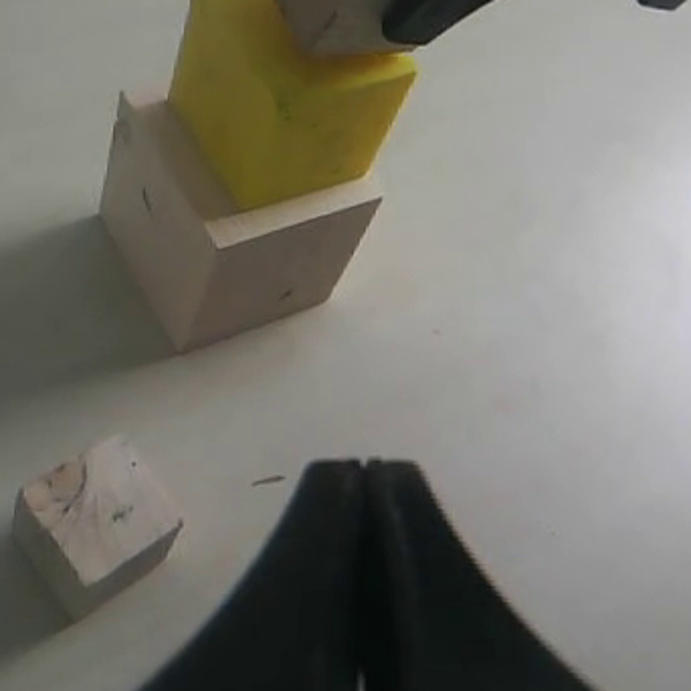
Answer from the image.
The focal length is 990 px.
In this photo, which way should my eyes move to go from the yellow cube seen at x=287, y=124 to the small cube seen at x=97, y=522, right or left?
=> left
Between the small cube seen at x=97, y=522 and the yellow cube seen at x=287, y=124, which would min() with key set to pixel x return, the small cube seen at x=97, y=522 or the yellow cube seen at x=287, y=124?
=> the small cube
